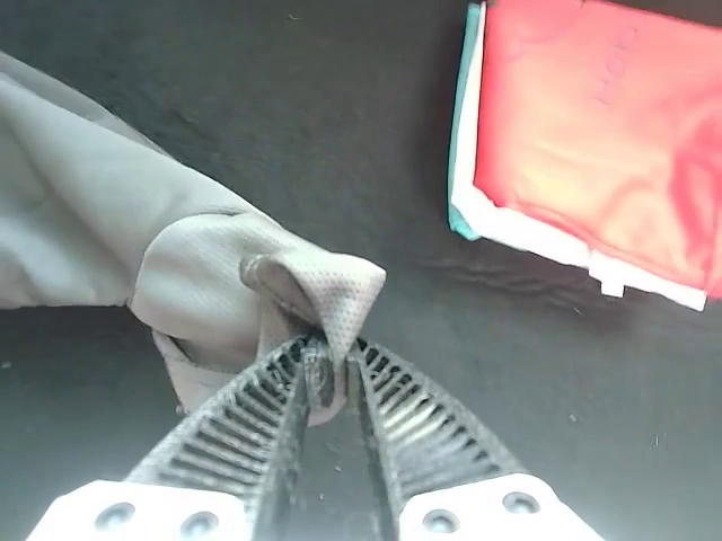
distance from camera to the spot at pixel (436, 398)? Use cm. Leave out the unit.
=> 10.2
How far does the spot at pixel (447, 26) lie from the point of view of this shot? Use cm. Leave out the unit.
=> 33.6
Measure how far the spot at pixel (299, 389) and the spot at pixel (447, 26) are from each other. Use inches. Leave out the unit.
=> 11.7
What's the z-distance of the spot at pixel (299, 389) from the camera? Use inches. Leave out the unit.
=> 4.4
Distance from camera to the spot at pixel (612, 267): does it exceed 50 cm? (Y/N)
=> N
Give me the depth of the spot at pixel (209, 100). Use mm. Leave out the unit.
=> 305
